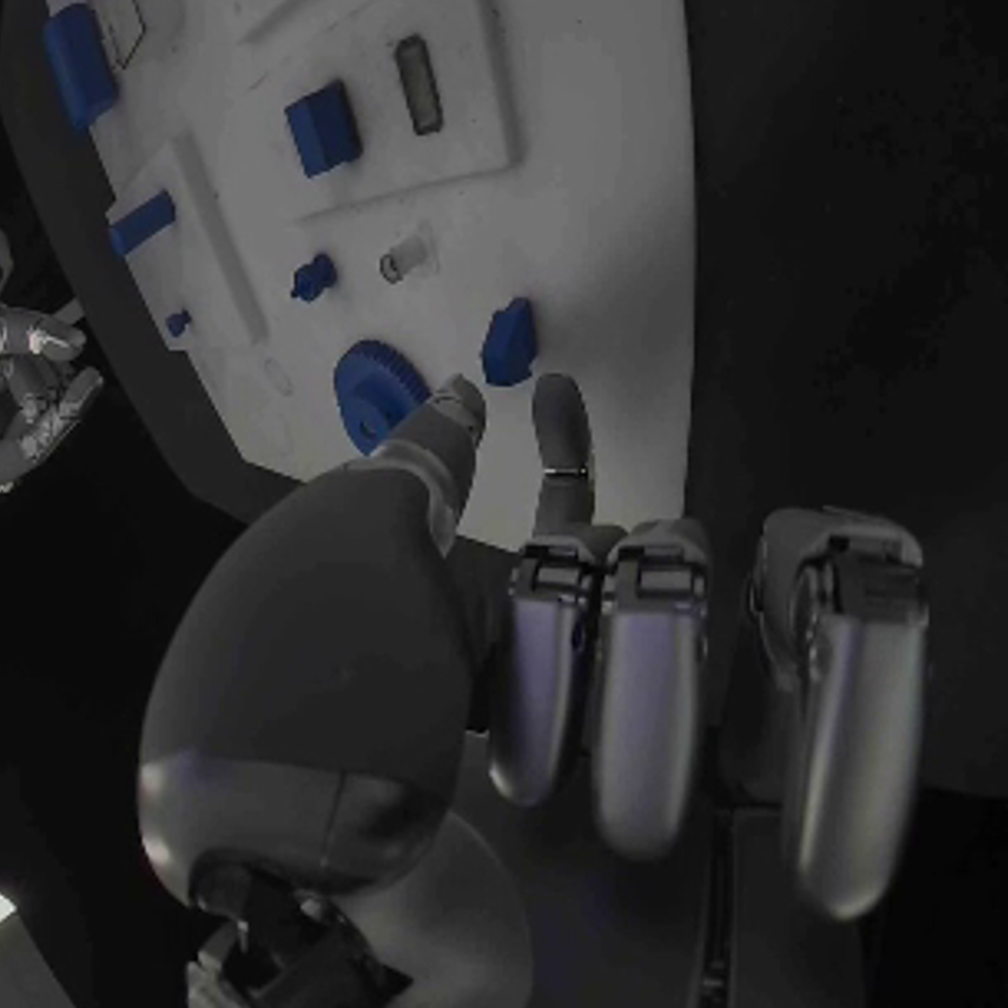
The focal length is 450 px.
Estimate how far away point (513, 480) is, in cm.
22.1
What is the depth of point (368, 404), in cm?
21.2
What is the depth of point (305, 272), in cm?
18.9
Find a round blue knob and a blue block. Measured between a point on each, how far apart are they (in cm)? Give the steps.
Round blue knob: pixel (378, 388), depth ≈ 21.1 cm
Blue block: pixel (322, 123), depth ≈ 12.5 cm
Difference in the image plane ≈ 5.8 cm
Depth difference = 21.1 - 12.5 = 8.6 cm
Total distance = √(difference in the image plane² + depth difference²) = √(5.8² + 8.6²) = 10.4 cm
